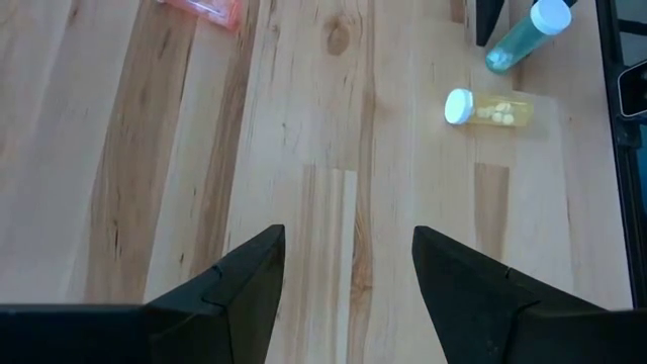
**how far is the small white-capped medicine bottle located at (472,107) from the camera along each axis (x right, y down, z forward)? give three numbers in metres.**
0.108, -0.057, 0.241

